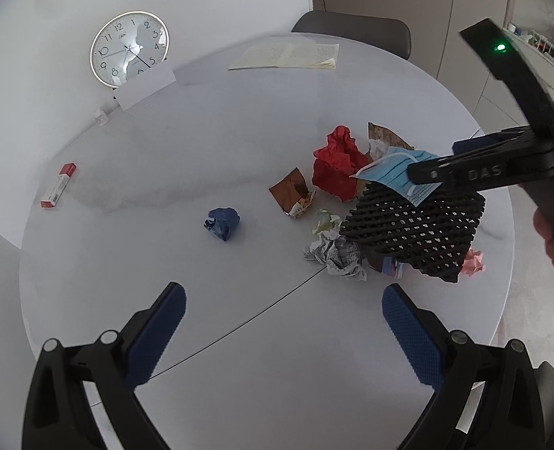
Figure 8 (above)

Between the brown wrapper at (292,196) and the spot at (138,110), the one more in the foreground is the brown wrapper at (292,196).
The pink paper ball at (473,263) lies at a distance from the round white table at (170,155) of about 52.7 centimeters.
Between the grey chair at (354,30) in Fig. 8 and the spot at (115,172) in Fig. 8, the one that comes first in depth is the spot at (115,172) in Fig. 8.
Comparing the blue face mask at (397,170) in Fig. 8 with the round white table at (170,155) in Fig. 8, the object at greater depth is the round white table.
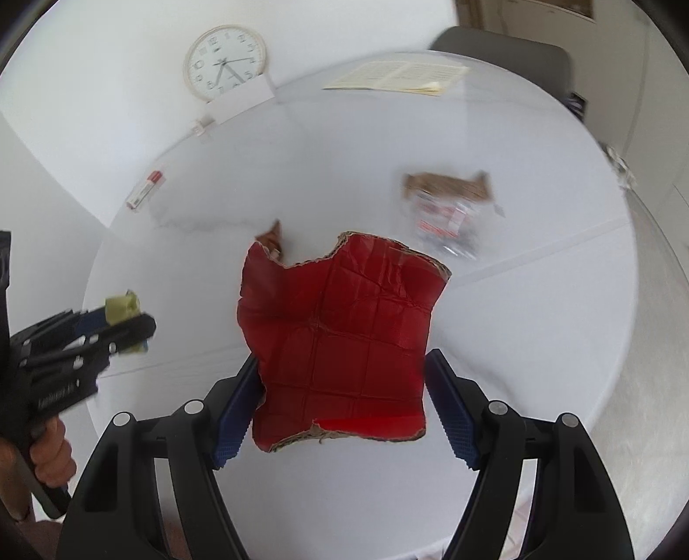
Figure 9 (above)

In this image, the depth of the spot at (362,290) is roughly 11.0 centimeters.
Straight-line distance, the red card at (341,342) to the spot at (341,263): 3.2 centimeters.
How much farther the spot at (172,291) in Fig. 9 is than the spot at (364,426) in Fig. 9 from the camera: 26.3 centimeters.
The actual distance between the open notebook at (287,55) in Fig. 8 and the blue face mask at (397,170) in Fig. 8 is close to 58.0 centimeters.
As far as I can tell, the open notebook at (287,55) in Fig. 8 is 58.5 centimeters from the camera.
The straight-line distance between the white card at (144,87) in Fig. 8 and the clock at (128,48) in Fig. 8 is 15.1 centimeters.
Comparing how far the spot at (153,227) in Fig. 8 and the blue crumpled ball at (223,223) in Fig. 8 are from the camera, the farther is the spot at (153,227) in Fig. 8.
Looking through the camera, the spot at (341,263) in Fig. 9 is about 11.0 centimeters away.
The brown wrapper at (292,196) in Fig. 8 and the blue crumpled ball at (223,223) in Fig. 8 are 9.7 centimeters apart.
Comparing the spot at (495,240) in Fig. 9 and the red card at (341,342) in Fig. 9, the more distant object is the spot at (495,240) in Fig. 9.
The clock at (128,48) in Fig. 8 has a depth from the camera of 47.1 centimeters.
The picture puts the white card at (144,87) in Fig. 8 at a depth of 56.1 centimeters.
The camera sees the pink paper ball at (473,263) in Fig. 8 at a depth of 23.1 centimeters.
